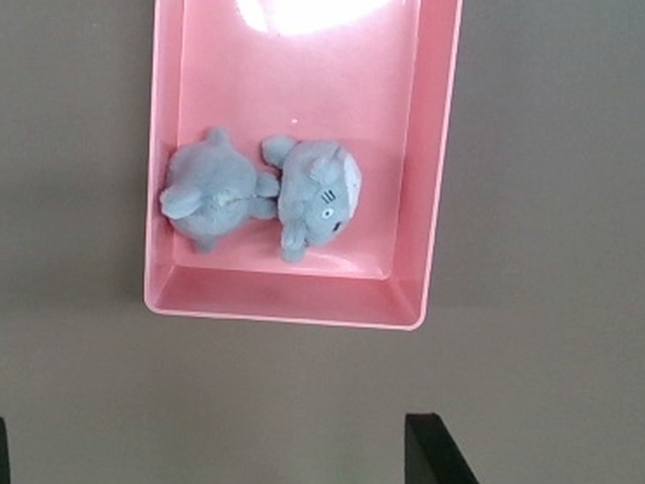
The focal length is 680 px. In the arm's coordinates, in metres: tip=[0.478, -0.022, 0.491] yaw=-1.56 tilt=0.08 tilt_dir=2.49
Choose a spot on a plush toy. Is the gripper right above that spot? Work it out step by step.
Plush toy: at (322, 178)
Going straight down, the gripper lands at: (258, 153)
Gap right in the picture ≈ 0.056 m
Gap up in the picture ≈ -0.012 m
Picture right, in the arm's axes = (cos(yaw), sin(yaw)) = (cos(-1.56), sin(-1.56)) = (0.011, -1.000)
Picture up, in the arm's axes = (-sin(yaw), cos(yaw)) = (1.000, 0.011)
Move = gap right × picture right + gap up × picture up = 0.056 × (0.011, -1.000) + (-0.012) × (1.000, 0.011) = (-0.011, -0.056) m
Goal = tip + move = (0.478, -0.022) + (-0.011, -0.056) = (0.467, -0.078) m
Length of the move = √((-0.011)² + (-0.056)²) = 0.057 m
Lined up (within 0.02 m)? 0.057 ≥ 0.02, so no
